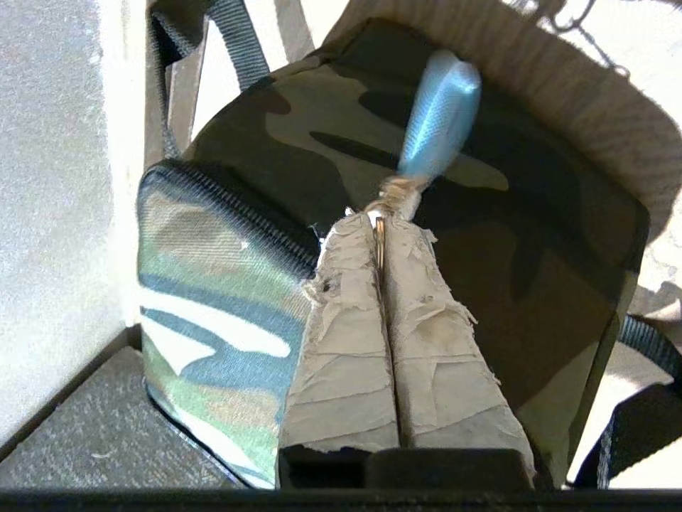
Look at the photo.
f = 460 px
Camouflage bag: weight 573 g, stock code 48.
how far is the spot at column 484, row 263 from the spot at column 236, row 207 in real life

Looks like 0.095 m.

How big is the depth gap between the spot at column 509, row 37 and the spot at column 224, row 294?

Roughly 0.047 m farther from the camera.

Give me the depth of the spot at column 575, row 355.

About 0.177 m from the camera.

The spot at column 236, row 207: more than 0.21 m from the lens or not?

no

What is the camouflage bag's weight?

The camouflage bag weighs 573 g.

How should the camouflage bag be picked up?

Grip it by one of its dark straps and lift it gently so nothing inside spills.

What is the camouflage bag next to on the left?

It is next to a pale, light grey surface.

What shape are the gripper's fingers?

They are long and taper toward the tip.

